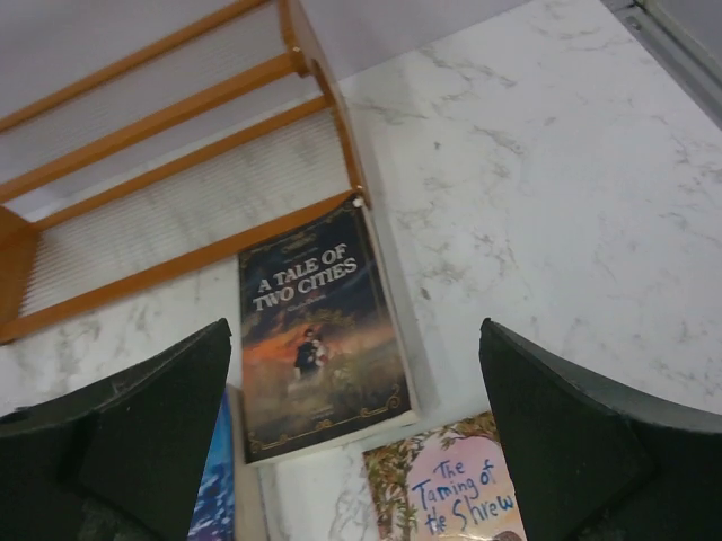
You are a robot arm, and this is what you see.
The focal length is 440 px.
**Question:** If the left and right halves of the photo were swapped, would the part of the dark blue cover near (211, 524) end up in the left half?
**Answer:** no

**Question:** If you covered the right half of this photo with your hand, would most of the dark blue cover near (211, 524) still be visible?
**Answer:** yes

